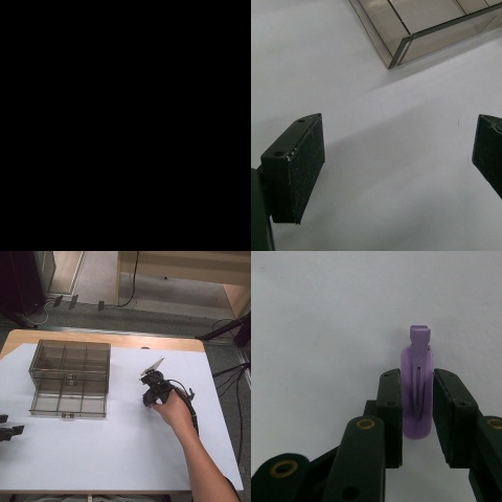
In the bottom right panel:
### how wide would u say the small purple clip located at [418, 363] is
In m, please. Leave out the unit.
0.012

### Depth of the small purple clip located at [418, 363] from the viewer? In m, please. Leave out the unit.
0.089

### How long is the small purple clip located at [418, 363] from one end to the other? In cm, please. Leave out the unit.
4.6

